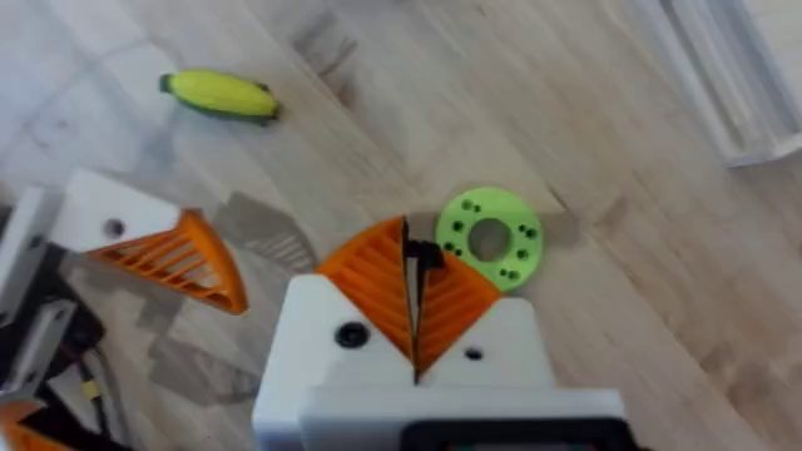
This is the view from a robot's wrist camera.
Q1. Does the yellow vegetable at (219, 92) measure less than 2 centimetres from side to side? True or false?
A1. false

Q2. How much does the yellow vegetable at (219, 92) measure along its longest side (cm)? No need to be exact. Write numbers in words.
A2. ten centimetres

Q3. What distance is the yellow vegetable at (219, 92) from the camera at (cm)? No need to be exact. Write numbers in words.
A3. thirty-seven centimetres

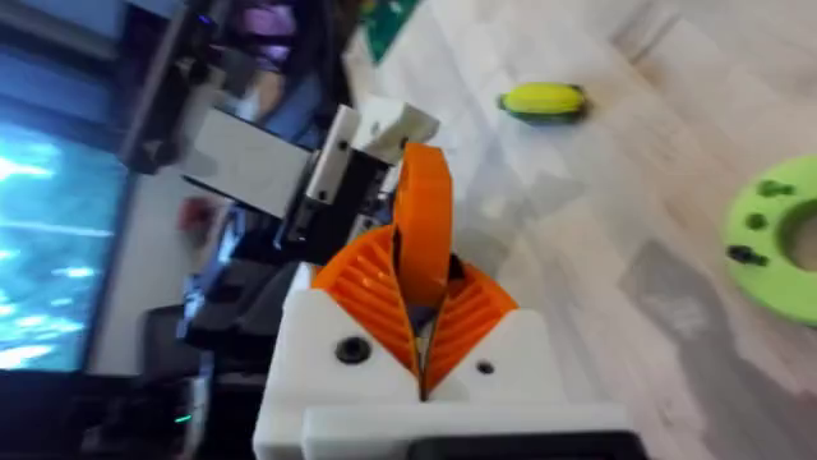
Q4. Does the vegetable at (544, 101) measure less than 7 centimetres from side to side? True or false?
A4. true

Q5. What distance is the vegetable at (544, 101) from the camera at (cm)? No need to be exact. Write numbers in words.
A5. forty-one centimetres

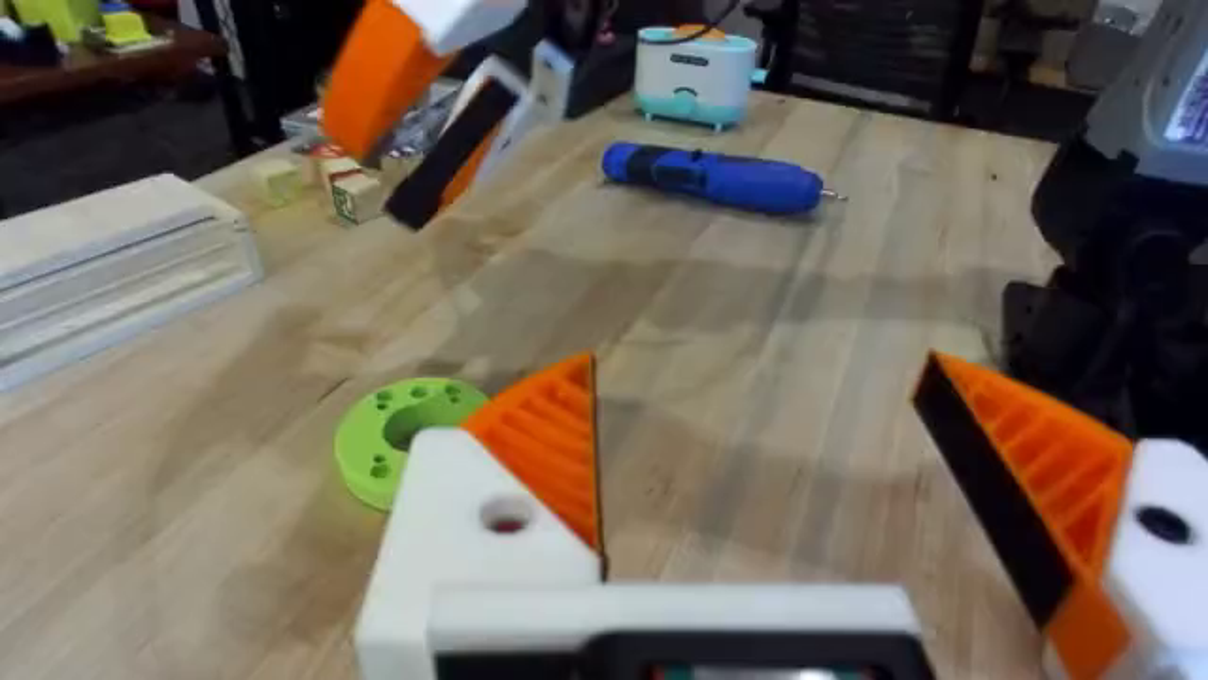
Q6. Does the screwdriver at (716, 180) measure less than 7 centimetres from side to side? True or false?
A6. true

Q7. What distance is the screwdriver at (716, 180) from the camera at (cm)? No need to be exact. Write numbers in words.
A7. sixty-two centimetres

